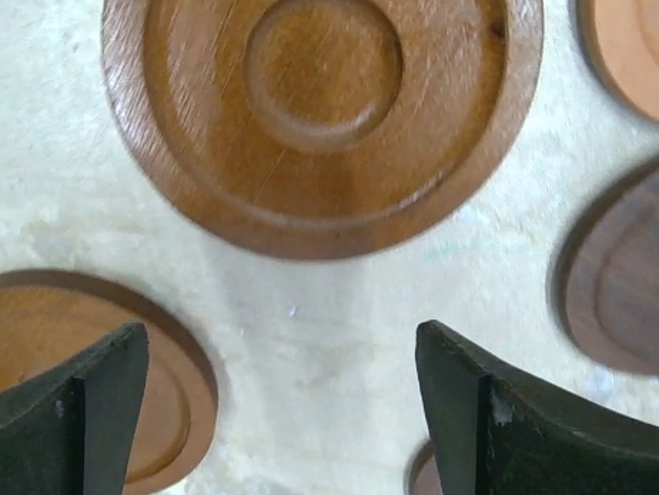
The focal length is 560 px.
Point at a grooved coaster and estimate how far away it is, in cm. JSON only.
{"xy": [321, 82], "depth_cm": 14.6}
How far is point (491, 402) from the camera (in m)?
0.094
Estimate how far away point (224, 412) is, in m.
0.221
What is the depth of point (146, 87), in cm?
14.3
